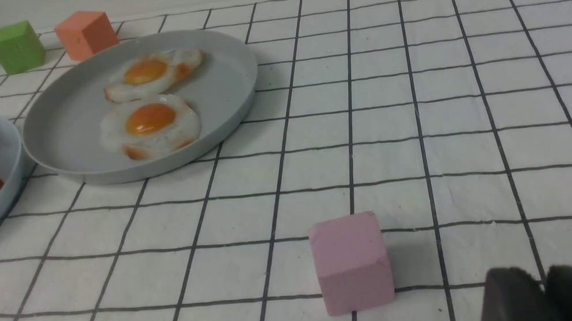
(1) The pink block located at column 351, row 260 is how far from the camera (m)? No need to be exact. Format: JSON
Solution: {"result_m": 0.24}
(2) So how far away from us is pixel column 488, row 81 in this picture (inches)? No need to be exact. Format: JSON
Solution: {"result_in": 15}
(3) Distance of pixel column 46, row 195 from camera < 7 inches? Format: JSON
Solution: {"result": false}
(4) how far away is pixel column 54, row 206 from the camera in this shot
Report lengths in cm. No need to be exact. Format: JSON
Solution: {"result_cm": 38}
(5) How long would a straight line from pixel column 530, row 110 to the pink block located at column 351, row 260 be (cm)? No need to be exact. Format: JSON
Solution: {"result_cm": 19}
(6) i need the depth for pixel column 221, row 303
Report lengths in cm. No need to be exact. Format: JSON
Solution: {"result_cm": 28}
